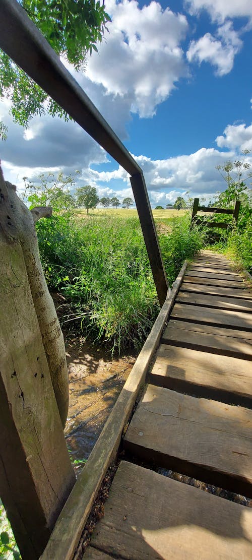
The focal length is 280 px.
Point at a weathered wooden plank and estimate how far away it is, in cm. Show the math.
Position in the image: (214, 282)
Edge pixels: (183, 277), (245, 286)
Span in pixels = sqrt((245 - 183)^2 + (286 - 277)^2) = 63 px
Actual span: about 85.0 cm
Distance from the camera = focal length * actual span / span in pixels = 280 * 85.0 / 63 = 377.8 cm
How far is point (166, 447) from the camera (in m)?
1.410
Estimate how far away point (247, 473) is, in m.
1.322
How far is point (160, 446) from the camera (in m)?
1.413
